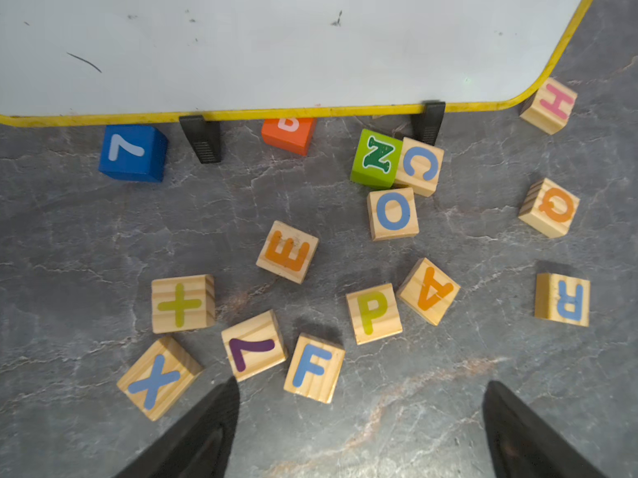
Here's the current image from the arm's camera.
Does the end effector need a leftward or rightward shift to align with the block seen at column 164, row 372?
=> left
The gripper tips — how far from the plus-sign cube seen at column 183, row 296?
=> 0.122m
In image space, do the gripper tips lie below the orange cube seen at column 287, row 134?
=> yes
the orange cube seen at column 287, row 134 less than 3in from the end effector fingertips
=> no
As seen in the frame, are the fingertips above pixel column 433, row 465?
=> yes
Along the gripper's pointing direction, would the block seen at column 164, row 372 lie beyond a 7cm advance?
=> no
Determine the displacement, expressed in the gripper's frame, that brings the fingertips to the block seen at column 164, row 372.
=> left by 0.106m, down by 0.044m and forward by 0.046m
